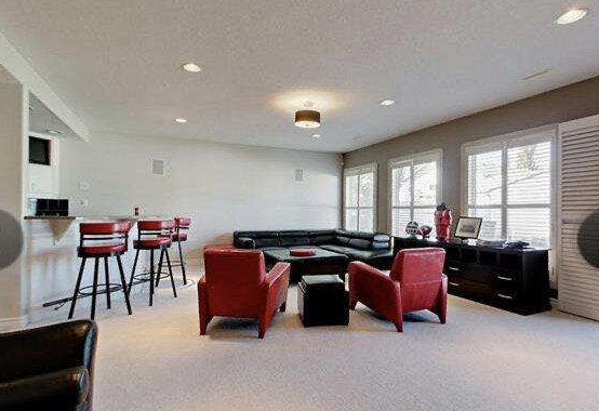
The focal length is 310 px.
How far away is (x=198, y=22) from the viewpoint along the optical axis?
2.43m

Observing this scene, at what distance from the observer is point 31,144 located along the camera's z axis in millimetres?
5117

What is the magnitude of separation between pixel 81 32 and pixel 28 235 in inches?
81.1

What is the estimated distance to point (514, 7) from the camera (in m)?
2.26

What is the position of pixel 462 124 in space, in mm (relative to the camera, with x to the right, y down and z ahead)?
(2573, -1277, 4986)

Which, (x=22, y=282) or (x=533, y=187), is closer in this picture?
(x=22, y=282)

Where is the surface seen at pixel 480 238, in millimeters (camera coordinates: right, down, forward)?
(2692, 489, 4692)

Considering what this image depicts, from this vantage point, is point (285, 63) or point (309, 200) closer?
point (285, 63)

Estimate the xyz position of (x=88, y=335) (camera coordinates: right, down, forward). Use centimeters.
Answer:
(-92, 56, 134)

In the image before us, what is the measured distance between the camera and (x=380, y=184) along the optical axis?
6.80 metres

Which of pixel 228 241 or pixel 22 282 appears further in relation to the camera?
pixel 228 241

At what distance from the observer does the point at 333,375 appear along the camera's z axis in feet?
7.38

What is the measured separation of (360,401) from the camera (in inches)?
77.2

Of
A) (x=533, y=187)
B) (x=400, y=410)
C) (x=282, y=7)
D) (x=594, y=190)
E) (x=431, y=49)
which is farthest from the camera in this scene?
(x=533, y=187)

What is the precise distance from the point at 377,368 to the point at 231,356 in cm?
116

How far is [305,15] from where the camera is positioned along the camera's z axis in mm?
2342

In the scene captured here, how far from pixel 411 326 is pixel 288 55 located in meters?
2.95

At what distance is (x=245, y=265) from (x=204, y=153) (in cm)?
444

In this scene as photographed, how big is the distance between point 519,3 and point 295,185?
5.64 metres

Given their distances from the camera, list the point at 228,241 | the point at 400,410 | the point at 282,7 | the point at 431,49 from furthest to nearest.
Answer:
the point at 228,241
the point at 431,49
the point at 282,7
the point at 400,410

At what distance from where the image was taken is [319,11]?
2.29m

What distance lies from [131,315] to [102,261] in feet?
3.25

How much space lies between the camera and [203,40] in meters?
2.70
